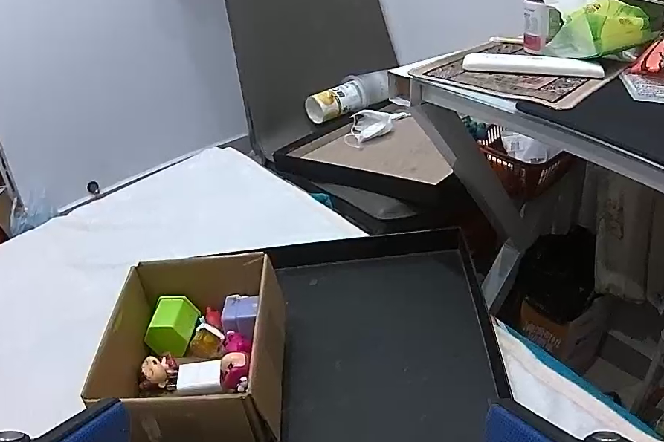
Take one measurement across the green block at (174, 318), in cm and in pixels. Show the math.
Physical size ≈ 6.8 cm
Edges: (162, 354), (183, 296)
Size in the image = √((183 − 162)² + (354 − 296)²) = 62 px
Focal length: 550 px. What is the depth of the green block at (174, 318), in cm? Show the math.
Distance = focal length × physical size ÷ size in the image = 550 × 6.8 ÷ 62 = 60.3 cm
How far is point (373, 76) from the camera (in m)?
1.187
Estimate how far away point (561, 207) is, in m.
0.978
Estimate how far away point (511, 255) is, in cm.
95.3
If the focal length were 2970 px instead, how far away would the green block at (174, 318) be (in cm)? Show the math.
Distance = focal length × physical size ÷ size in the image = 2970 × 6.8 ÷ 62 = 325.7 cm
